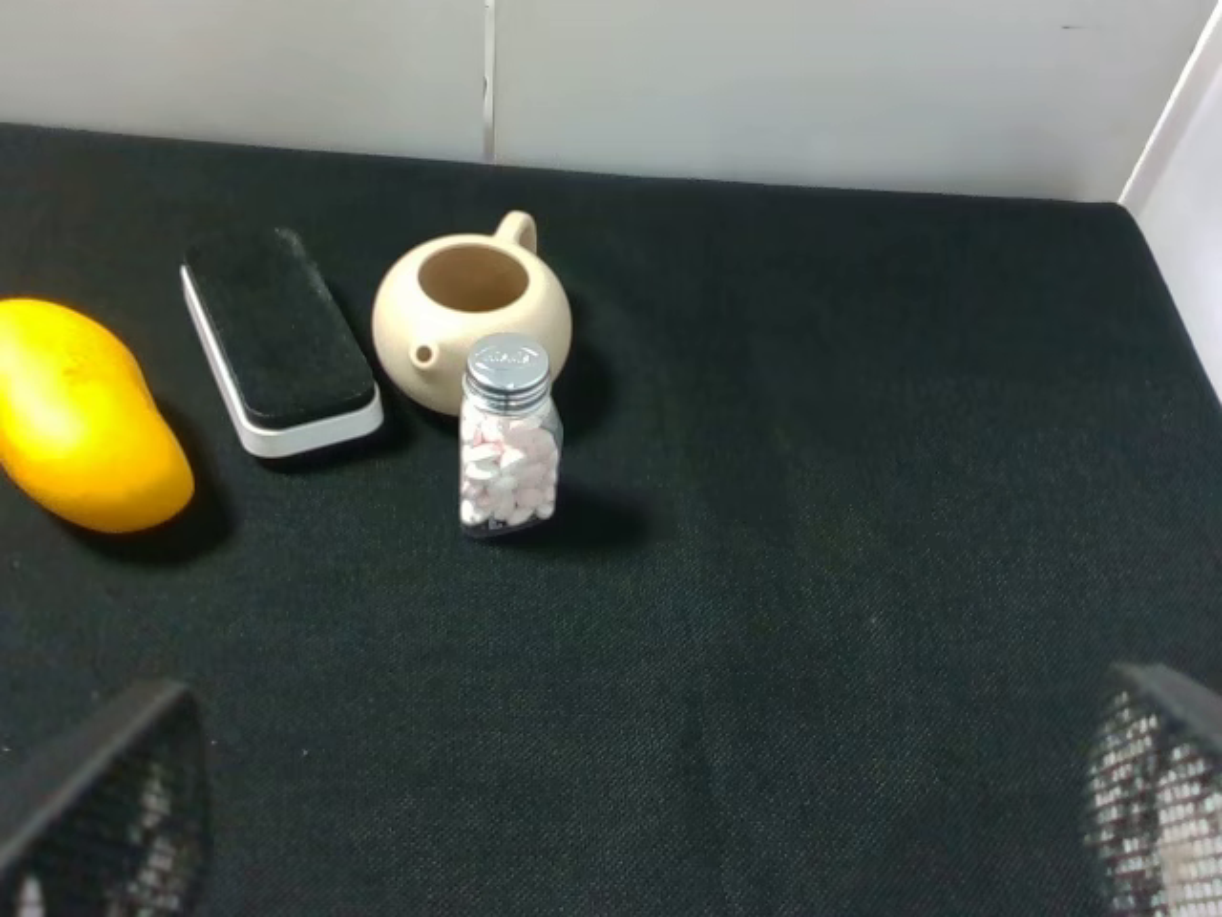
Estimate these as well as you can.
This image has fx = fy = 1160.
**Question:** If the small bottle located at <510, 430> should be pushed away from the fruit located at <90, 449>, do the fingers go on its right or left side in the camera image? Answer in JSON.
**Answer:** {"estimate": "left"}

**Question:** If this photo were mirrored left-to-right, would the fruit located at <90, 449> then appear to the left of the small bottle located at <510, 430>? Answer in JSON.
**Answer:** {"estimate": "no"}

